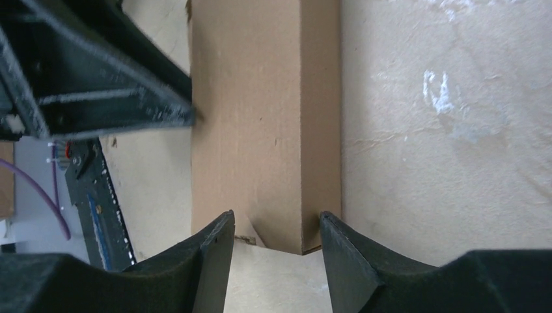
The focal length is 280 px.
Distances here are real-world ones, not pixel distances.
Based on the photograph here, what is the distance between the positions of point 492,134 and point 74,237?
1.846 feet

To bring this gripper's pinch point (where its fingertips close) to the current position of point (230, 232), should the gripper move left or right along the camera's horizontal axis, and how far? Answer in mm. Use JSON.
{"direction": "left", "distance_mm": 22}

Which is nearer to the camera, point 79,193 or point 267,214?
point 267,214

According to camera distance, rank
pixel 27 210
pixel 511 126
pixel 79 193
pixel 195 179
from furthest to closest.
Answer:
pixel 27 210, pixel 79 193, pixel 195 179, pixel 511 126

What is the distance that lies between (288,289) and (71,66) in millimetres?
196

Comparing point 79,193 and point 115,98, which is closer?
point 115,98

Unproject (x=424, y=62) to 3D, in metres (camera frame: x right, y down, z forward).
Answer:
(0.079, -0.054, 0.155)

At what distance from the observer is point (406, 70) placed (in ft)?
0.53

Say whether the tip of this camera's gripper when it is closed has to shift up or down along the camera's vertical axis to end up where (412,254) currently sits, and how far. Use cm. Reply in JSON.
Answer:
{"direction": "down", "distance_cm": 2.6}

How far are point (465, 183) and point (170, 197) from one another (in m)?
0.27

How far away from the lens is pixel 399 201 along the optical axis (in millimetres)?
161

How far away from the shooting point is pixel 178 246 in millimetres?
95

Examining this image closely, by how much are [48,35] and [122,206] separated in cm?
27.5

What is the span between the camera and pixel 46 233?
55.0 cm

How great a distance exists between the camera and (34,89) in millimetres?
145

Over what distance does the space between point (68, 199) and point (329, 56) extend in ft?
1.69

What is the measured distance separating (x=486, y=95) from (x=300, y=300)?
17.0cm

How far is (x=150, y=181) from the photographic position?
0.33 m

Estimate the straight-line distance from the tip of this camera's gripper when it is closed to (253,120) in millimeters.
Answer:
52

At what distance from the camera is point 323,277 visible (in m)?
0.19

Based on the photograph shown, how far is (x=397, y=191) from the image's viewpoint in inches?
6.37

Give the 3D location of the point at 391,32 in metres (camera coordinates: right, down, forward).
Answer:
(0.065, -0.076, 0.166)

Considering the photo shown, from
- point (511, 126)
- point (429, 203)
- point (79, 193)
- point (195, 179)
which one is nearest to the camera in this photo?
point (511, 126)

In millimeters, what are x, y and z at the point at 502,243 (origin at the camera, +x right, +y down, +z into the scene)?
(105, 39, 132)

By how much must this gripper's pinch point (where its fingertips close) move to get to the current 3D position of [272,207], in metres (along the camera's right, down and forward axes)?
(-0.003, -0.001, 0.001)

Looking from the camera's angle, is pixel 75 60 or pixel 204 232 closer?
pixel 204 232

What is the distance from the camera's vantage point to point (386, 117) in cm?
16.7
